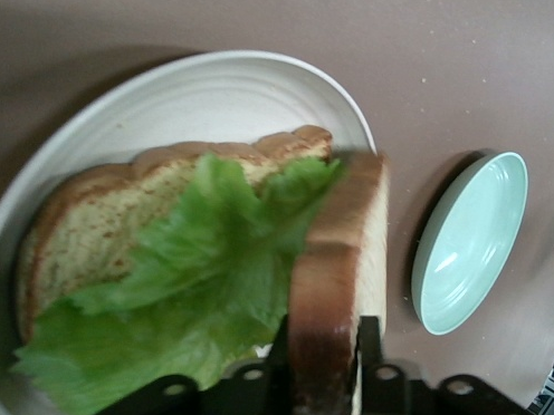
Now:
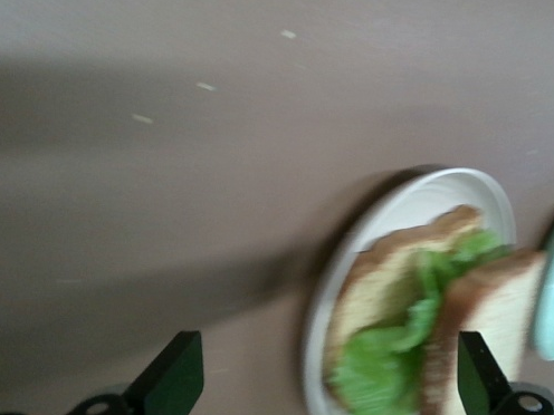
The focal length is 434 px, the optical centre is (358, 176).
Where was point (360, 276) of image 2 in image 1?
[89, 195]
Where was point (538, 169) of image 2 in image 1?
[430, 106]
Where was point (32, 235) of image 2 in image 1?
out of view
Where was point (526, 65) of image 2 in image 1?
out of view
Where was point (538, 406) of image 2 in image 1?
on the gripper
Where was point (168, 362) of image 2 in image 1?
on the gripper
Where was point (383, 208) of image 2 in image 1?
[136, 92]
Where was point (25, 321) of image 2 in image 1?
out of view
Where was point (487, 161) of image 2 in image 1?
[353, 77]
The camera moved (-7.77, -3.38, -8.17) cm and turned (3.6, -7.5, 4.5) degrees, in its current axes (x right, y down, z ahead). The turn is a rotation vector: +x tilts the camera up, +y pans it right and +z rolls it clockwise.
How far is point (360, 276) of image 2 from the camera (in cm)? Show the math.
Same point in image 1: (89, 195)
Lens distortion: small
With the camera's turn undone = (89, 195) rotated by (-3.6, 7.5, -4.5) degrees = (164, 238)
Shift in x = 164 − 360 = -196 px
Pixels from centre = 164 − 358 = -194 px
Depth = (focal length × move right − pixels from centre × move ahead) ÷ shift = (434 × (-7.77) − (-194) × (-8.17)) ÷ (-196) = (-3372.18 − 1584.98) ÷ (-196) = -4957.16 ÷ (-196) = 25.3 cm
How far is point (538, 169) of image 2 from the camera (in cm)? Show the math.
Same point in image 1: (430, 106)
Lens distortion: small
With the camera's turn undone = (430, 106) rotated by (-3.6, 7.5, -4.5) degrees = (484, 124)
Shift in x = 484 − 538 = -54 px
Pixels from centre = 484 − 358 = 126 px
Depth = (focal length × move right − pixels from centre × move ahead) ÷ shift = (434 × (-7.77) − 126 × (-8.17)) ÷ (-54) = (-3372.18 − (-1029.42)) ÷ (-54) = -2342.76 ÷ (-54) = 43.4 cm
